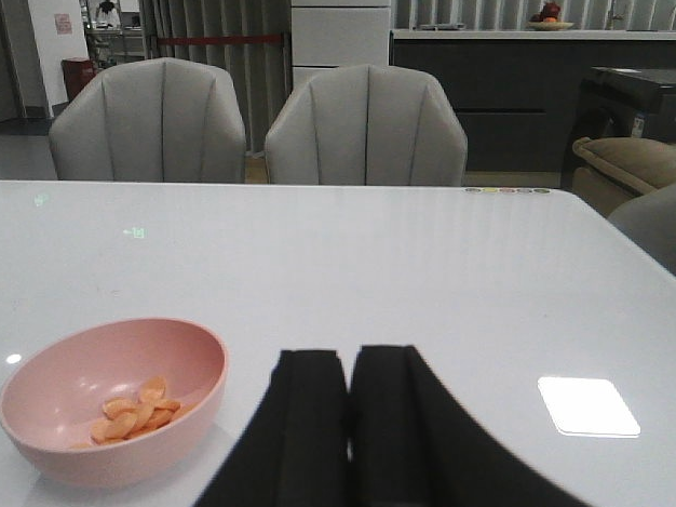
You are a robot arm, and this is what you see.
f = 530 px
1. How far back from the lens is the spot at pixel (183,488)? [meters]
0.333
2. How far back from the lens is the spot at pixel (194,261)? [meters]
0.638
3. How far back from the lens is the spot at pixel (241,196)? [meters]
0.866
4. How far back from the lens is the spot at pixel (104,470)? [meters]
0.293
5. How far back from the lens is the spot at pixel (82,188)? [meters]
0.898
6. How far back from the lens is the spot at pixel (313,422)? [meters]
0.092
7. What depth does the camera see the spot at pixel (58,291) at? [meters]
0.568
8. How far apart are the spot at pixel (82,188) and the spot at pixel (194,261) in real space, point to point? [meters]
0.385
